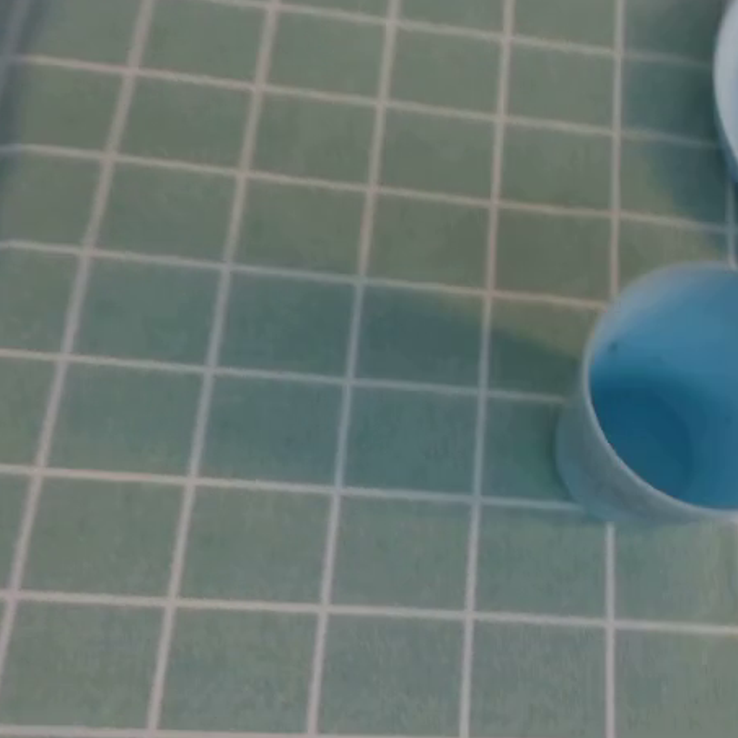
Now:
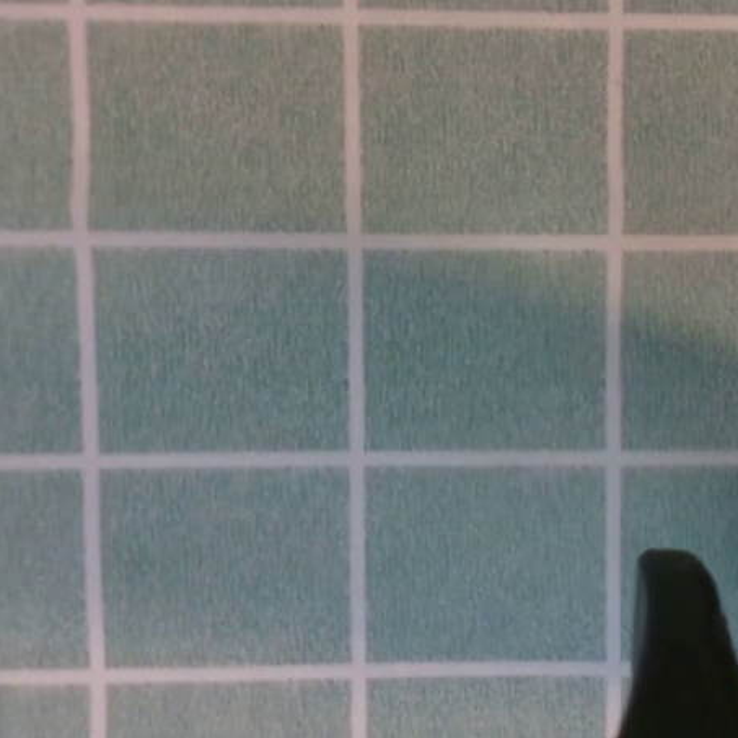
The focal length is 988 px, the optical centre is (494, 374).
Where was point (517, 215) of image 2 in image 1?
[441, 275]
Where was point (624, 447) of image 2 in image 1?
[489, 387]
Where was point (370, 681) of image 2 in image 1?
[344, 495]
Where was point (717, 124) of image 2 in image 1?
[540, 246]
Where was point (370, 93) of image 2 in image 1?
[374, 215]
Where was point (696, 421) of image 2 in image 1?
[526, 379]
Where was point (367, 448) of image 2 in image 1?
[355, 375]
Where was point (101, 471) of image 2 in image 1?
[215, 372]
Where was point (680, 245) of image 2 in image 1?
[520, 297]
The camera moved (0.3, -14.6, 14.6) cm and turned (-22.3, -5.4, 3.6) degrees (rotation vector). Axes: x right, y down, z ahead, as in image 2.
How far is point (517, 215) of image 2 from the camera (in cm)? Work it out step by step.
Same point in image 1: (441, 275)
Lens distortion: small
With the camera's turn undone = (441, 275) rotated by (22.3, 5.4, -3.6) degrees = (514, -150)
Shift in y = -150 - 215 = -365 px
Pixels from centre = -150 - 374 = -524 px
Depth = (focal length * move down - pixels from centre * move ahead) / shift = (988 * (-14.6) - (-524) * 14.6) / (-365) = (-14424.8 - (-7650.4)) / (-365) = -6774.4 / (-365) = 18.6 cm
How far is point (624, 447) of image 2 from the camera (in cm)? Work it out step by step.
Same point in image 1: (489, 387)
Lens distortion: small
With the camera's turn undone = (489, 387) rotated by (22.3, 5.4, -3.6) degrees = (575, -20)
Shift in y = -20 - 447 = -467 px
Pixels from centre = -20 - 374 = -394 px
Depth = (focal length * move down - pixels from centre * move ahead) / shift = (988 * (-14.6) - (-394) * 14.6) / (-467) = (-14424.8 - (-5752.4)) / (-467) = -8672.4 / (-467) = 18.6 cm
